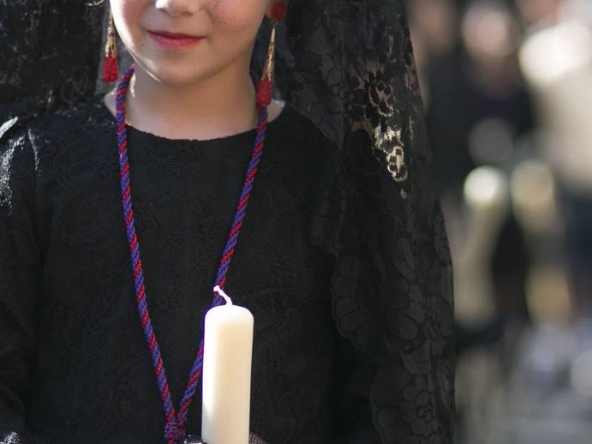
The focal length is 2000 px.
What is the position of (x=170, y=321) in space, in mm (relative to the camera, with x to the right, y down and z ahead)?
(-169, 135, 2707)

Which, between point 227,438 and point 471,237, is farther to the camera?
point 471,237

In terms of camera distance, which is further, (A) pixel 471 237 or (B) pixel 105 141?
(A) pixel 471 237

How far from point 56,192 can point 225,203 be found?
0.23 m

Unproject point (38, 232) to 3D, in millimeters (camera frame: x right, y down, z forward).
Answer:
(-348, 14, 2715)

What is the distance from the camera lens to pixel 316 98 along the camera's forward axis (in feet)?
9.16

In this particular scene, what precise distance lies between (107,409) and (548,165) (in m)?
8.34

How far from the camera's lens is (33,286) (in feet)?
8.89

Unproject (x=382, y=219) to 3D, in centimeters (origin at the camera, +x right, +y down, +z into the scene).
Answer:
(12, 0, 283)

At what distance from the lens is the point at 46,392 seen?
8.95 ft

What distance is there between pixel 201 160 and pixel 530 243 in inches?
307

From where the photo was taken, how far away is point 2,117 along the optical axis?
9.49 feet

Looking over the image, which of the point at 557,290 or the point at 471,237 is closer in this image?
the point at 471,237

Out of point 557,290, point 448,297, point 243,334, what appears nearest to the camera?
point 243,334

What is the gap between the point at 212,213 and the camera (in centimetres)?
274

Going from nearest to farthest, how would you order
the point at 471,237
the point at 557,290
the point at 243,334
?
the point at 243,334
the point at 471,237
the point at 557,290

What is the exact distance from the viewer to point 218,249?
2738 millimetres

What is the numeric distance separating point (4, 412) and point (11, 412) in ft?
0.05

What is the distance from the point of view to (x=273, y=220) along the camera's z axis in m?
2.77

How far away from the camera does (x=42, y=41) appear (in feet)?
9.59

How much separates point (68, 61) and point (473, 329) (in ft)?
16.0

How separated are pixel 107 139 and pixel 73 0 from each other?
29 centimetres

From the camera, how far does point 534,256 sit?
414 inches
